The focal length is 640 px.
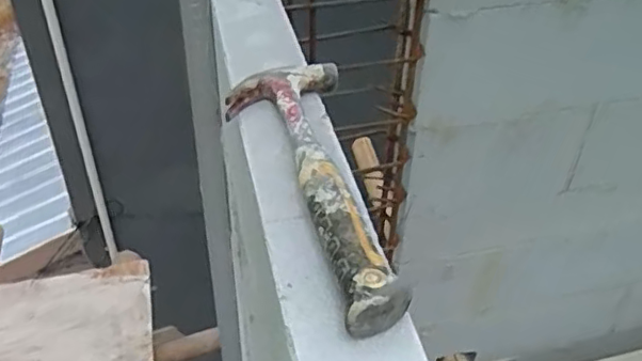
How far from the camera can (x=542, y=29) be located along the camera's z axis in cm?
96.1

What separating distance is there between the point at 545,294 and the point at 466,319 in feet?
0.660

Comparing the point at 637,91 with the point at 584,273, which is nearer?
the point at 637,91

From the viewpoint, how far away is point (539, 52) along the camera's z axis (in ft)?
3.248

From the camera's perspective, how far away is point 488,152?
1107 mm

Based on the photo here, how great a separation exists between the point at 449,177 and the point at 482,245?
203mm

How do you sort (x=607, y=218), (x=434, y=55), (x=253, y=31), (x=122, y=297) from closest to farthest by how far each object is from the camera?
(x=253, y=31)
(x=434, y=55)
(x=607, y=218)
(x=122, y=297)

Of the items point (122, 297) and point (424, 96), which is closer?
point (424, 96)

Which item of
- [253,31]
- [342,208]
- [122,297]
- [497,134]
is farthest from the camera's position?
[122,297]

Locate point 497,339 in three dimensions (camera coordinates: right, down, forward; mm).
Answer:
(416, 373, 1499)

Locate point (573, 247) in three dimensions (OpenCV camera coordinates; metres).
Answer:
(0.535, 0.141, 1.349)

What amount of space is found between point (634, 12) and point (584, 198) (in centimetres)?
40.8

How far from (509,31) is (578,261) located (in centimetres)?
64.7

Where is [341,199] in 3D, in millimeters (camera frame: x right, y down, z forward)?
(13, 12, 410)

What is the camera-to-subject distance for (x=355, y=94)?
105.7 cm

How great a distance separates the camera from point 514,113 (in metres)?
1.056

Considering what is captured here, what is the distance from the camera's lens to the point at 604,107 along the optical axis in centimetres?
110.2

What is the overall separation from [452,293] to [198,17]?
807 mm

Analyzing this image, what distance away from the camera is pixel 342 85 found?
1092mm

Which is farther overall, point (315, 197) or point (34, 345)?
point (34, 345)

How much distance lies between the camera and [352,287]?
353mm

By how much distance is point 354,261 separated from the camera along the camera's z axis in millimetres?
365

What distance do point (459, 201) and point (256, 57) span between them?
2.168ft
